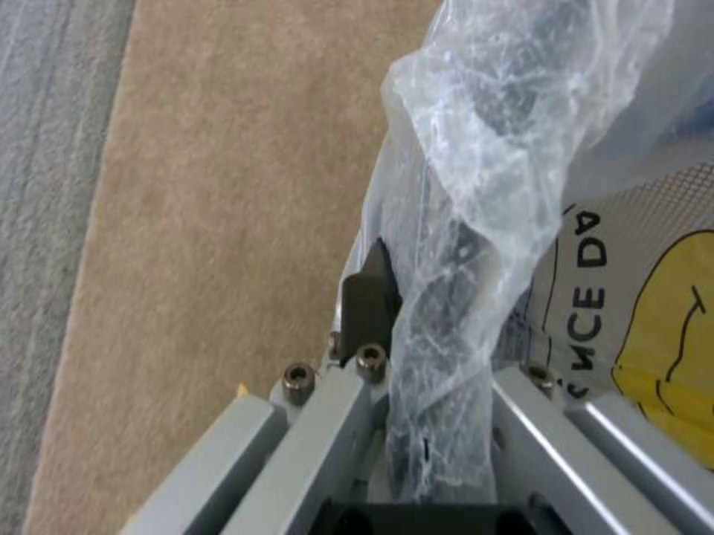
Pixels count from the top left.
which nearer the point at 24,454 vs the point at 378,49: the point at 24,454
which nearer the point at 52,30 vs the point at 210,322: the point at 210,322
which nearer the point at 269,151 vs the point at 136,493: the point at 136,493
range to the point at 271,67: 52.0 centimetres
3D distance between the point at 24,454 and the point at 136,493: 14.0 centimetres
